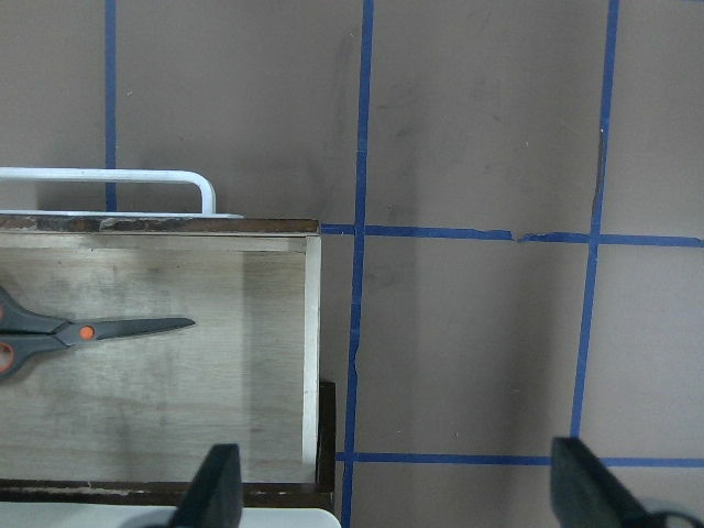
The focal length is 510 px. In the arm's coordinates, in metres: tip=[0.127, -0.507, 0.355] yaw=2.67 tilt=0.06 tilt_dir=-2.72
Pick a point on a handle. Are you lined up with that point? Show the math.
Handle: at (8, 173)
Spot straight below the gripper: (357, 301)
Gap right in the image ≈ -0.246 m
Gap up in the image ≈ 0.117 m
Image right, in the arm's axes = (cos(yaw), sin(yaw)) = (cos(2.67), sin(2.67)) = (-0.891, 0.454)
Image up, in the arm's axes = (-sin(yaw), cos(yaw)) = (-0.454, -0.891)
Move = gap right * image right + gap up * image up = -0.246 * (-0.891, 0.454) + 0.117 * (-0.454, -0.891) = (0.166, -0.216) m
Target = tip + move = (0.127, -0.507) + (0.166, -0.216) = (0.293, -0.723) m
Length of the move = sqrt(0.166^2 + (-0.216)^2) = 0.272 m
Lined up (within 0.02 m)? 0.272 >= 0.02, so no
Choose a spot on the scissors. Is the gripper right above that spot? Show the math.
Scissors: at (30, 334)
Spot straight below the gripper: (357, 301)
Gap right in the image ≈ -0.252 m
Gap up in the image ≈ -0.002 m
Image right, in the arm's axes = (cos(yaw), sin(yaw)) = (cos(2.67), sin(2.67)) = (-0.891, 0.454)
Image up, in the arm's axes = (-sin(yaw), cos(yaw)) = (-0.454, -0.891)
Move = gap right * image right + gap up * image up = -0.252 * (-0.891, 0.454) + (-0.002) * (-0.454, -0.891) = (0.225, -0.113) m
Target = tip + move = (0.127, -0.507) + (0.225, -0.113) = (0.352, -0.620) m
Length of the move = sqrt(0.225^2 + (-0.113)^2) = 0.252 m
Lined up (within 0.02 m)? 0.252 >= 0.02, so no
